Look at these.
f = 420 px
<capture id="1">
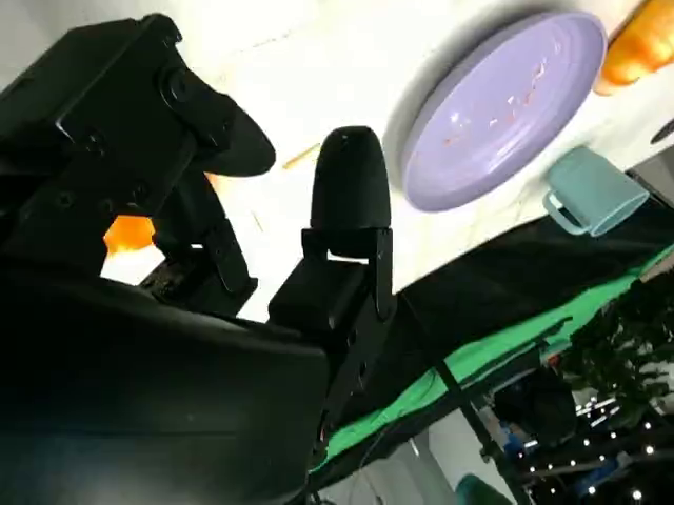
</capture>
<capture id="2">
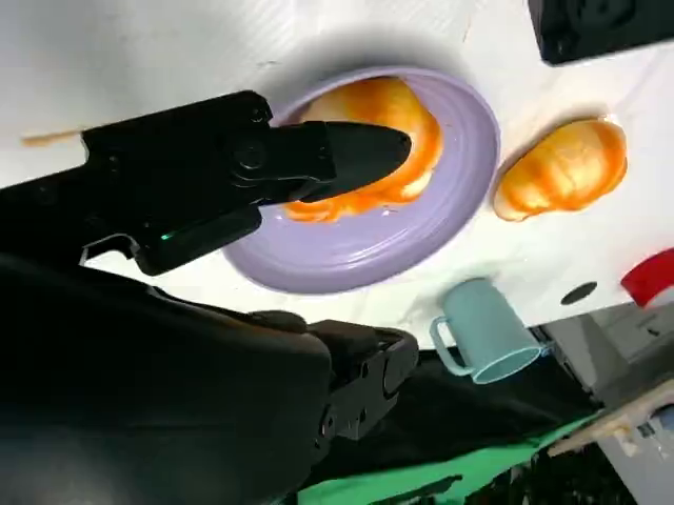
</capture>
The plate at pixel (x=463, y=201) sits 31.4 cm from the camera.
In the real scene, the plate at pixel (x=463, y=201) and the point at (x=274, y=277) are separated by 15.4 cm, point to point.
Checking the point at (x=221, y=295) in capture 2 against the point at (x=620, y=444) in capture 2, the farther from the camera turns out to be the point at (x=620, y=444) in capture 2.
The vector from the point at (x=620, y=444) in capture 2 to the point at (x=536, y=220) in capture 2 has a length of 180.7 cm.
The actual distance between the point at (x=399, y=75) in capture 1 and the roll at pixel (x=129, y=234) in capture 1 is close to 20.3 cm.
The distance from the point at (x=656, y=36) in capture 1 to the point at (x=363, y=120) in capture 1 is 26.5 cm.
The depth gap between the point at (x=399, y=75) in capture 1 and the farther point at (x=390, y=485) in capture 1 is 127.7 cm.
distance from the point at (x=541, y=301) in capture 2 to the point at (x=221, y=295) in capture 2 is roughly 44.5 cm
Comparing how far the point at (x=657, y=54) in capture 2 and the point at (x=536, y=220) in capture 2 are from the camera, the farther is the point at (x=536, y=220) in capture 2.
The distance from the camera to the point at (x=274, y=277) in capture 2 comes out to 31.0 cm.
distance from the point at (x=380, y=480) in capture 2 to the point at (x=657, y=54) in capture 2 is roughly 71.7 cm
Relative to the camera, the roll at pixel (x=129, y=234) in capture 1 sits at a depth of 25.6 cm.
